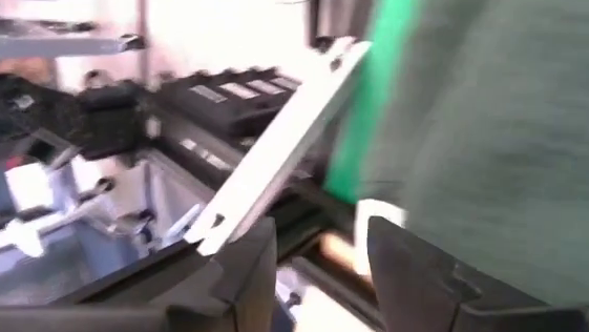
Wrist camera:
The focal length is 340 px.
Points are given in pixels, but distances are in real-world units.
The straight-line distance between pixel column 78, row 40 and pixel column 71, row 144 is 199 centimeters.
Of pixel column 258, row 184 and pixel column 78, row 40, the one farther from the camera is pixel column 78, row 40.
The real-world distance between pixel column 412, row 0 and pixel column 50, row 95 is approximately 31 centimeters.
